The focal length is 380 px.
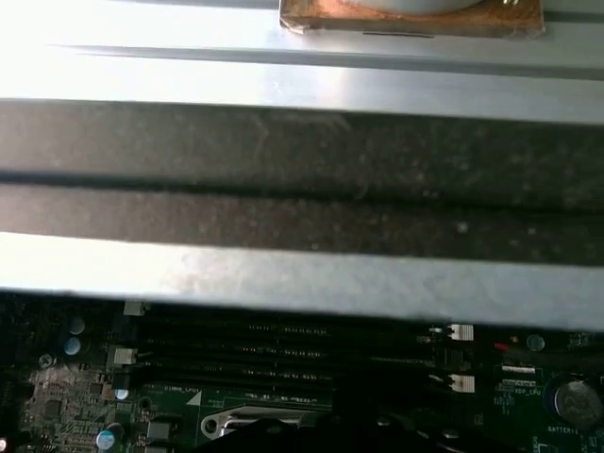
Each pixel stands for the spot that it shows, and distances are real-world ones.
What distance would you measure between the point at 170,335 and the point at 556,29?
283 mm

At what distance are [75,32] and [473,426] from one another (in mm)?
314

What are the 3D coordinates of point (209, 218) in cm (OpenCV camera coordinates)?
(-0.9, -0.1, 3.4)

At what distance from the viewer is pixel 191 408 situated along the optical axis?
166 mm

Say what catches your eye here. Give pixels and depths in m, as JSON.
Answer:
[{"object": "coppery block", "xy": [411, 18], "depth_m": 0.223}]

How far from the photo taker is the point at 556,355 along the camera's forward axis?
16.6 centimetres

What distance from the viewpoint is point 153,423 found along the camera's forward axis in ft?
0.526

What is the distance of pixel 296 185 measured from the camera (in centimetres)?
3.4

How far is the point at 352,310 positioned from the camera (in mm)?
33

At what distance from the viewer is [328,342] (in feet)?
0.556

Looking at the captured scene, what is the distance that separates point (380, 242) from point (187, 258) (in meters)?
0.017

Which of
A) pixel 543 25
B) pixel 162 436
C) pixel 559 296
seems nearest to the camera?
pixel 559 296

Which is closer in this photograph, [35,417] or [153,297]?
[153,297]

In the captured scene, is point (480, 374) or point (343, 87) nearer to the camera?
point (480, 374)

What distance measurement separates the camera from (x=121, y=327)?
0.173 m

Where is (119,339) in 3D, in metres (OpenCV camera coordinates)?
(-0.084, 0.050, 0.172)

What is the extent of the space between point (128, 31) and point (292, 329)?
0.212 meters

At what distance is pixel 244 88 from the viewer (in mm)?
226
